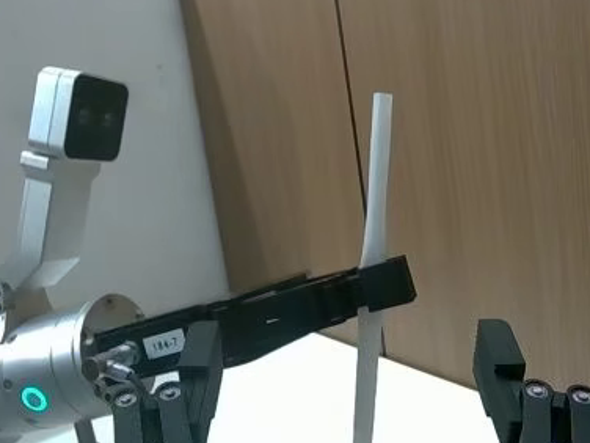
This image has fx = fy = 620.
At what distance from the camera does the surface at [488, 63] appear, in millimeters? Estimated at 517 millimeters.
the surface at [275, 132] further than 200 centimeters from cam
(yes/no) no
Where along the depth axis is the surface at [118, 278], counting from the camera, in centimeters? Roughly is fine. Depth: 92 centimeters.
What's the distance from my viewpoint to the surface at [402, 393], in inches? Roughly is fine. It's 25 inches away.
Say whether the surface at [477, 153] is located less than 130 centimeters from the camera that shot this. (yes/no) yes
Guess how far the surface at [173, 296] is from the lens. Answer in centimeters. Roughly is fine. Roughly 97 centimeters from the viewpoint.
